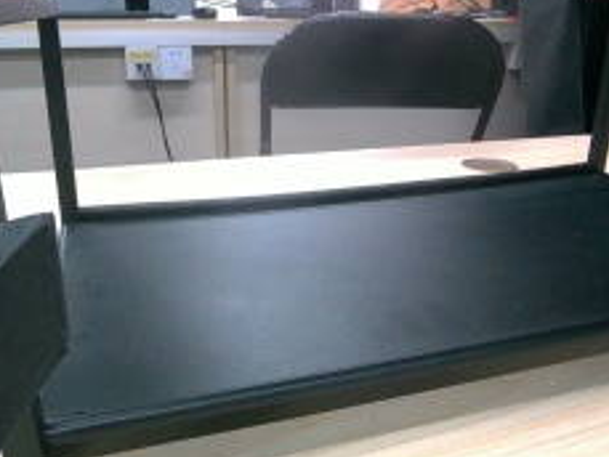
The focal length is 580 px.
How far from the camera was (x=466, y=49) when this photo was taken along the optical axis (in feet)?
3.490

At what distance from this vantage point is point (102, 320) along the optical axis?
0.931 feet

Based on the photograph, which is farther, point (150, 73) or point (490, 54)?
point (150, 73)

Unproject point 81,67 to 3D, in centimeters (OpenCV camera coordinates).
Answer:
(-56.6, -40.8, 142.5)

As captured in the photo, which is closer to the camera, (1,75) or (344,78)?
(344,78)

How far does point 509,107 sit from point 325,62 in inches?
38.63

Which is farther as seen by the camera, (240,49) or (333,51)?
(240,49)

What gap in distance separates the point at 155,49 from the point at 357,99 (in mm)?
647

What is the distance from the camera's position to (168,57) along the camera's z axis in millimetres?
1479

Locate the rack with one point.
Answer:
(280, 274)

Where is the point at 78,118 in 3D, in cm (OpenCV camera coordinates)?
(-58.7, -28.7, 146.9)

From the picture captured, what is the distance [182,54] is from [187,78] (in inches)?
2.55

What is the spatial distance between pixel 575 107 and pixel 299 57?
2.851 feet

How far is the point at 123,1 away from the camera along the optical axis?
180.5 centimetres

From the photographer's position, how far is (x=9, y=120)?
1415 mm

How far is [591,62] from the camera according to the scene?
1511 millimetres

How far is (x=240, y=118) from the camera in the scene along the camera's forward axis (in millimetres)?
1618

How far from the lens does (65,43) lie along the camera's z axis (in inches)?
54.59
